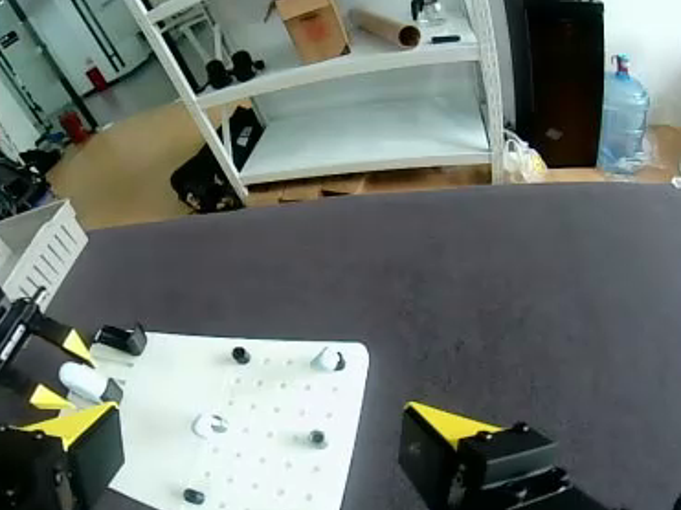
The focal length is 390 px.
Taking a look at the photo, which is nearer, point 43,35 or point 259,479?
point 259,479

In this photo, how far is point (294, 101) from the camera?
6.168 feet

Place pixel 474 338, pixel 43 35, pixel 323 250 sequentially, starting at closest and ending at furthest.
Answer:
pixel 474 338 < pixel 323 250 < pixel 43 35

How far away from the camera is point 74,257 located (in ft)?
1.644

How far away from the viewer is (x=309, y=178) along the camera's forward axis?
1.721 metres

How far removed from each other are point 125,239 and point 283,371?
1.158 ft

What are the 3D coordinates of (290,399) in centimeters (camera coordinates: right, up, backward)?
(-3.4, -10.6, -27.1)

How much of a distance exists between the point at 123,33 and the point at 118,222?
226.0 centimetres

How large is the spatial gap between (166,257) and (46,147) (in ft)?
15.441

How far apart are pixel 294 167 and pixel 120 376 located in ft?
4.521

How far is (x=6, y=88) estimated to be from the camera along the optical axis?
2907mm

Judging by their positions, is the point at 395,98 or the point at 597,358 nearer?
the point at 597,358

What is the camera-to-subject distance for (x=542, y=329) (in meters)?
0.264

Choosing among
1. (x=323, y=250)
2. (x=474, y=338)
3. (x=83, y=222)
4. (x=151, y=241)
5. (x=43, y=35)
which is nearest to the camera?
(x=474, y=338)

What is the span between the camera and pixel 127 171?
2.525 metres

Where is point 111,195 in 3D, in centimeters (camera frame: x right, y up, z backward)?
(-157.9, 44.2, -235.2)

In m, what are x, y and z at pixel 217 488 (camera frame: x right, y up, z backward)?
(-0.082, -0.168, -0.230)

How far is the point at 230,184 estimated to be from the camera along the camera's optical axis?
5.590ft

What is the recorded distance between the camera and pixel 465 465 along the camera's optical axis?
0.070 meters

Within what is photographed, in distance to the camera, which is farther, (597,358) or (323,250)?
(323,250)

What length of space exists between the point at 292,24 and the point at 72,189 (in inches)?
104.36

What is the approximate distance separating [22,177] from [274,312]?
8.872ft

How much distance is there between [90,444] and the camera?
71 mm
